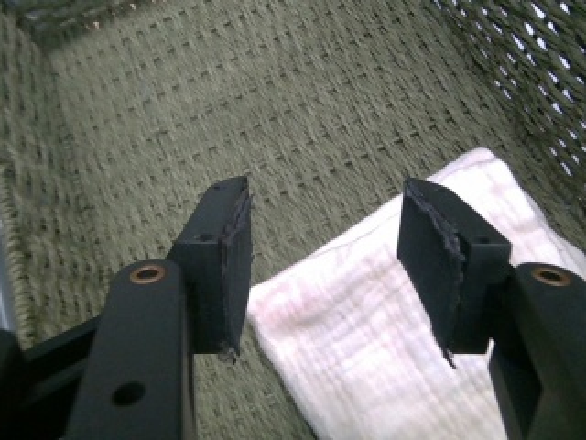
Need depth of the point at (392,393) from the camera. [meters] 0.176m
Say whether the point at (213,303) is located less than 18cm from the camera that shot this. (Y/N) Y
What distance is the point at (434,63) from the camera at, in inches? 9.3in
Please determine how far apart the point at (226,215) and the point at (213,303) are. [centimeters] 2.0cm
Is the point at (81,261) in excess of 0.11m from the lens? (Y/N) Y
